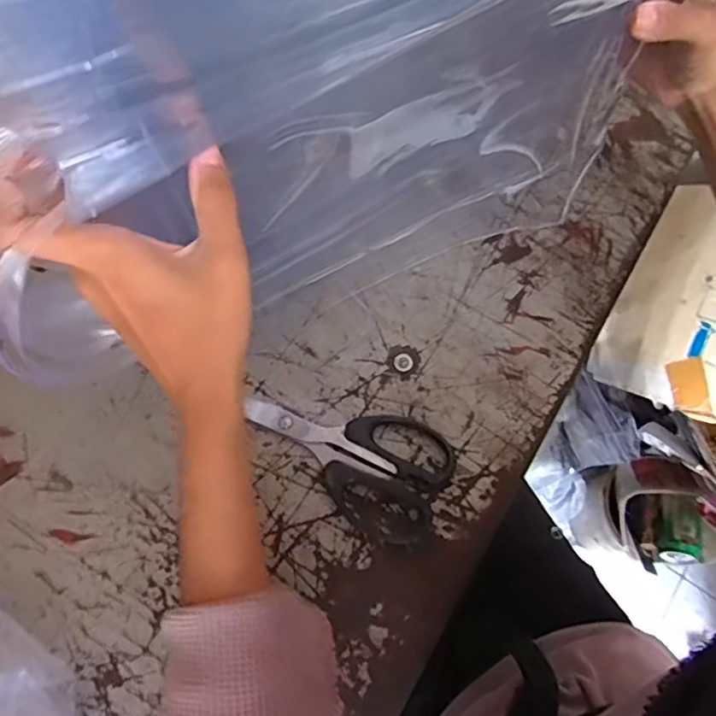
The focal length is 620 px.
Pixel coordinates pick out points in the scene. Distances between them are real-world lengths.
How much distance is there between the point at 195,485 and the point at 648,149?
42.3 cm

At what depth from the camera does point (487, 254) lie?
0.45 meters

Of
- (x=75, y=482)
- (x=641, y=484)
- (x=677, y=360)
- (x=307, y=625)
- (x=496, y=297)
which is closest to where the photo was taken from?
(x=307, y=625)

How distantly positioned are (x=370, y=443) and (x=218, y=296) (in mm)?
162

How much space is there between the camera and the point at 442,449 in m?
0.40

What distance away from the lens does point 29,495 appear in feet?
1.26

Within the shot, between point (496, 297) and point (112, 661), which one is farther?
point (496, 297)

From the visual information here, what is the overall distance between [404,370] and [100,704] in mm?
260

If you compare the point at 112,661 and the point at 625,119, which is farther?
the point at 625,119

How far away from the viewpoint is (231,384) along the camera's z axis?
27.6 cm

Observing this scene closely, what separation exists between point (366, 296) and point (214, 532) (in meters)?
0.21

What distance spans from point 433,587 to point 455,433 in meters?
0.09

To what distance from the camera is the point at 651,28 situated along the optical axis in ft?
1.02

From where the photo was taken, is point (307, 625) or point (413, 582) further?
point (413, 582)

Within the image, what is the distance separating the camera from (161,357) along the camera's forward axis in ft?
0.89

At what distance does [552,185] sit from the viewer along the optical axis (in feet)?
1.53

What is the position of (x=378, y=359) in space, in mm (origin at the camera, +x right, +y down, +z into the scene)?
(14, 1, 416)

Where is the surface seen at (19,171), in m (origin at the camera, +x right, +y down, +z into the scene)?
(-0.127, -0.070, 0.234)

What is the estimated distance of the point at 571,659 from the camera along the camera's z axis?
47.5cm

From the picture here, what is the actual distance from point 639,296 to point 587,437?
25.7cm

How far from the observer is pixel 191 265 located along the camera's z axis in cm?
25.9

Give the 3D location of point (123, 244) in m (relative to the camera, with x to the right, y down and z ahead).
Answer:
(-0.095, -0.046, 0.254)

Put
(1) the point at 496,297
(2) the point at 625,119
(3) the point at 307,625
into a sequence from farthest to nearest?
(2) the point at 625,119 > (1) the point at 496,297 > (3) the point at 307,625
